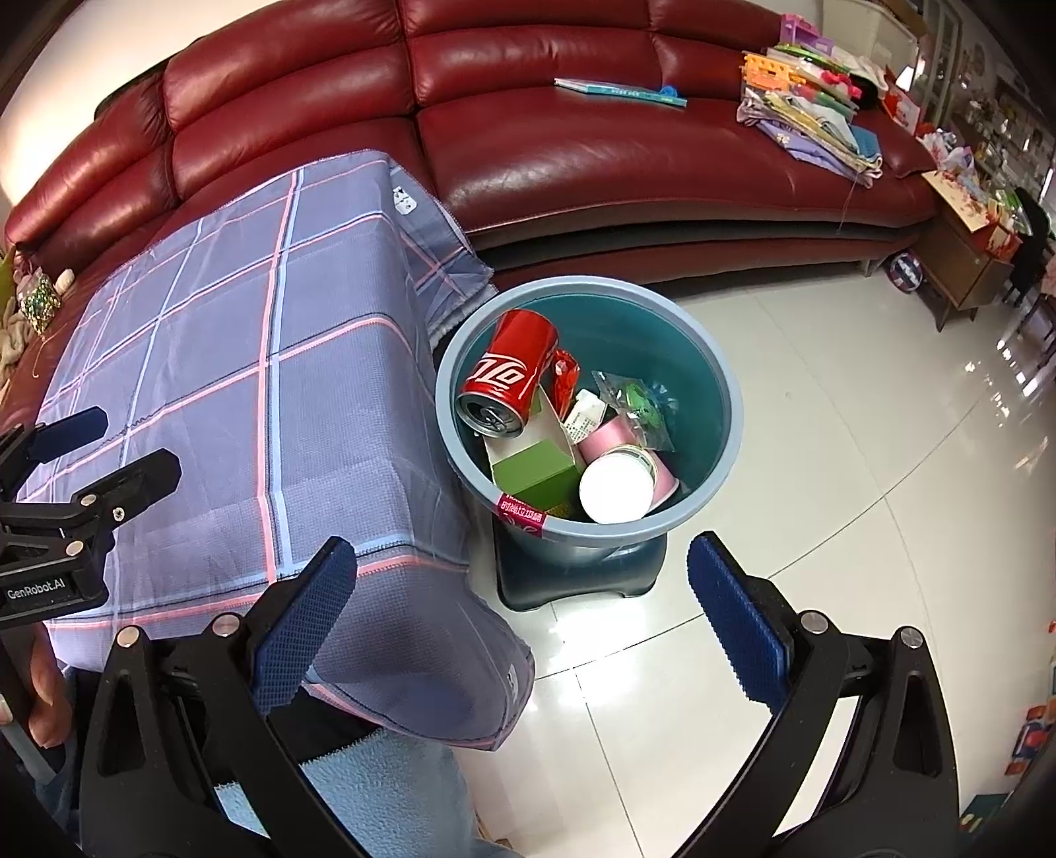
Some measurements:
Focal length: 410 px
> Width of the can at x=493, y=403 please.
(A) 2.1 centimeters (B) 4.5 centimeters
B
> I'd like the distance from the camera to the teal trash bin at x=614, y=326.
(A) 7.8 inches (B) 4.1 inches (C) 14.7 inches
C
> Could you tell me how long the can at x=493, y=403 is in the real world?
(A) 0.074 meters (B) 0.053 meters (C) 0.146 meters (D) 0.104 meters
D
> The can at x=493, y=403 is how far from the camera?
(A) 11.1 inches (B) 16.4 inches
A
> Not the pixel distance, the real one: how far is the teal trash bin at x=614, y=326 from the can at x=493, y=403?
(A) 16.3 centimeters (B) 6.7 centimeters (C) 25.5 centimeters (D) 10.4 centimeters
A
